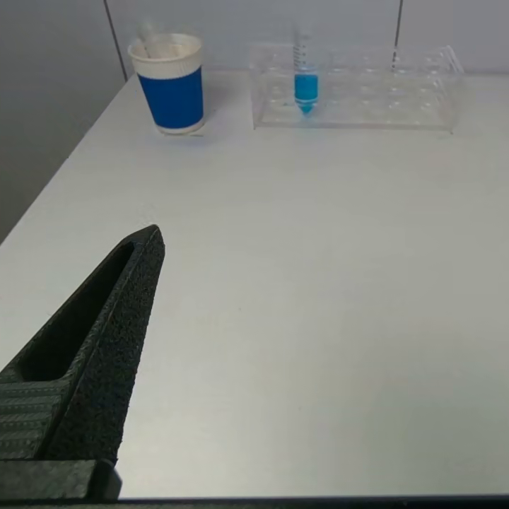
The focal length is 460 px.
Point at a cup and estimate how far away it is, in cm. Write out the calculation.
Location: (167, 73)
Opposite edges: (164, 34), (168, 134)
Size in pixels = √((168 - 164)² + (134 - 34)²) = 100 px
Real size ≈ 11.3 cm
Depth = focal length × real size / size in pixels = 460 × 11.3 / 100 = 52.0 cm
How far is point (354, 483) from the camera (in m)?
0.258
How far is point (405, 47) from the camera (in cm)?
65.6
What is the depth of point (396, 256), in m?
0.388
